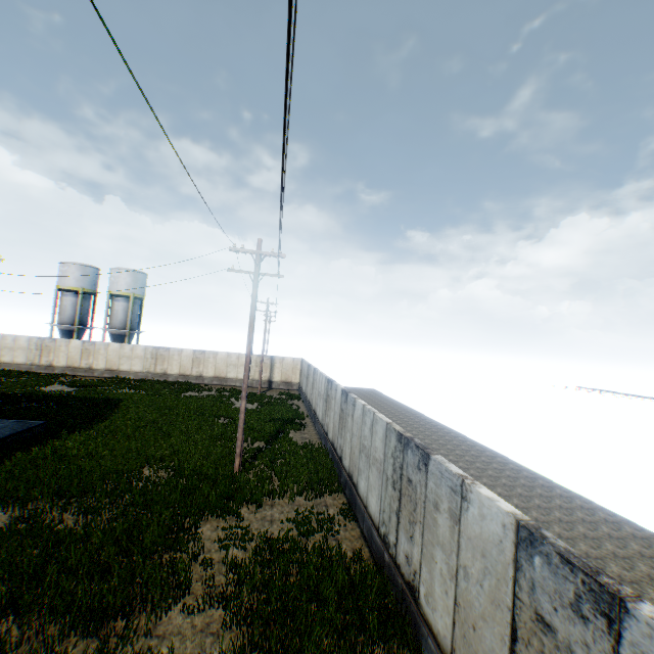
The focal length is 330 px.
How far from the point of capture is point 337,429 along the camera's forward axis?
1507 centimetres

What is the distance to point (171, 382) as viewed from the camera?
33.7m

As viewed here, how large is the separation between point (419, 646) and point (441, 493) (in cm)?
301

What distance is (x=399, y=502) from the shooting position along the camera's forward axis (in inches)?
305

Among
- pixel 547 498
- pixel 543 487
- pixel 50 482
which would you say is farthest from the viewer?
pixel 543 487

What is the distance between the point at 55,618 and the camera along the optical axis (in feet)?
20.9

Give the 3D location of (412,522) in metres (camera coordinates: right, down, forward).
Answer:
(1.83, 4.19, 7.00)

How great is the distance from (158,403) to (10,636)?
19.5 meters

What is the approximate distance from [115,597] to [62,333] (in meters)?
43.6

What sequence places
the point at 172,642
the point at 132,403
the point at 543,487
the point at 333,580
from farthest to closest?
the point at 132,403 → the point at 543,487 → the point at 333,580 → the point at 172,642

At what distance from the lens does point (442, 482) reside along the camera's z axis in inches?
235

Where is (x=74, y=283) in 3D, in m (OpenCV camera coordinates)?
(-30.50, -5.24, 39.44)

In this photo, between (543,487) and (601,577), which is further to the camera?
(543,487)

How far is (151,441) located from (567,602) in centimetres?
1677

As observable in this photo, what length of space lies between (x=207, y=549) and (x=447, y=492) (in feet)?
22.6

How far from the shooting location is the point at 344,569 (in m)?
8.23

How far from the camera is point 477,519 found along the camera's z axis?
4938 millimetres

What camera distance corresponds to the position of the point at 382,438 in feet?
30.3

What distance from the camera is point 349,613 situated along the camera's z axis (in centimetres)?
655

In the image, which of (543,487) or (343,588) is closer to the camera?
(343,588)

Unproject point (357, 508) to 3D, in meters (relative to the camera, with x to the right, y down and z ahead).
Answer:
(1.00, 6.01, 10.84)

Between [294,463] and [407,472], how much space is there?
26.8 feet

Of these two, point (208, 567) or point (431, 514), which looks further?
point (208, 567)
